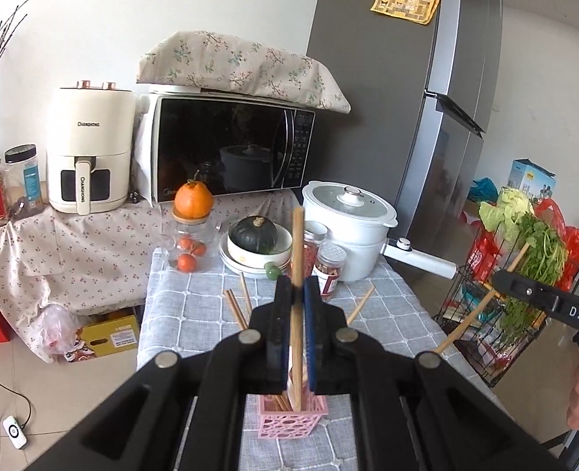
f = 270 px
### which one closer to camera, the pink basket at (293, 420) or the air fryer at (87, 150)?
The pink basket.

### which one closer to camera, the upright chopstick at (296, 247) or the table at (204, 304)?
The upright chopstick.

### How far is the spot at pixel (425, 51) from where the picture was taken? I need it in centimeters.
57.0 centimeters.

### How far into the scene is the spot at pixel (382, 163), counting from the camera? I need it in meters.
0.790 meters.

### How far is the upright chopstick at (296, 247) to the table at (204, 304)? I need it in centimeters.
42.5 centimeters.

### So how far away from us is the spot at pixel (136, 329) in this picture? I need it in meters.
0.638 meters.

